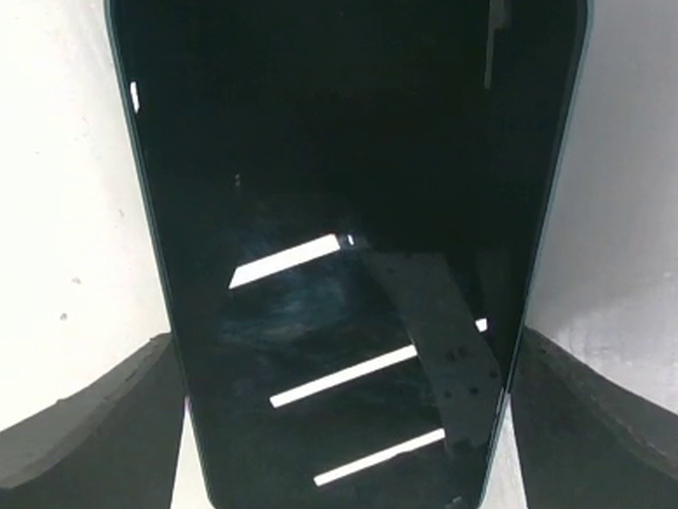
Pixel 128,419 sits 10 centimetres from the camera.
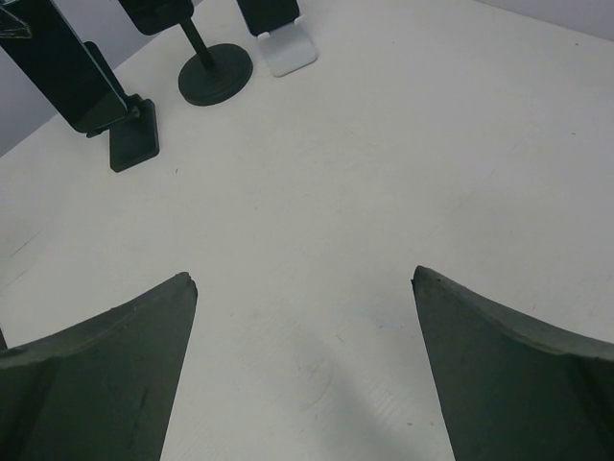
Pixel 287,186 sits 42 centimetres from the camera.
